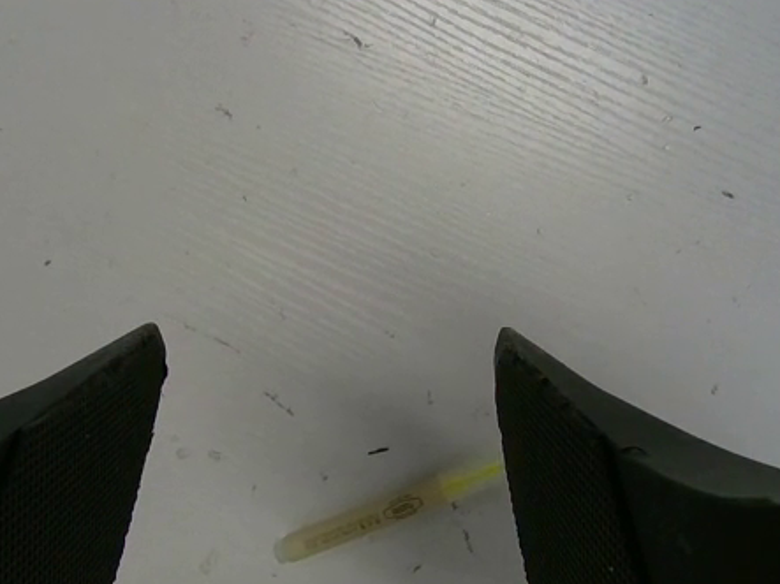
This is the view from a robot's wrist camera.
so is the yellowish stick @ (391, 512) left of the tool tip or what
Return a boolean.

false

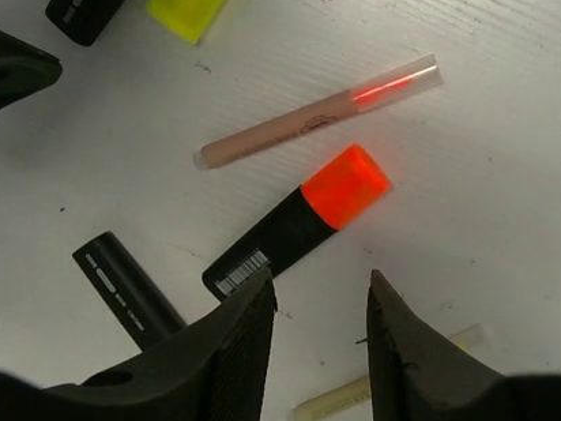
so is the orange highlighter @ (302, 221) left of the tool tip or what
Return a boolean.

true

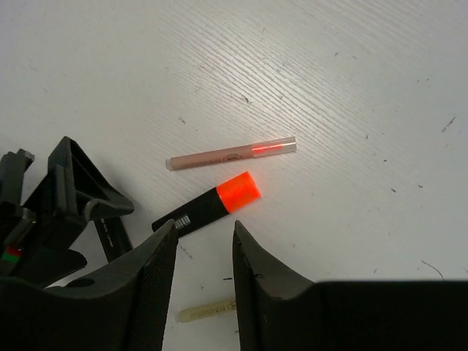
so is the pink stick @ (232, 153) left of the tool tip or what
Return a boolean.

false

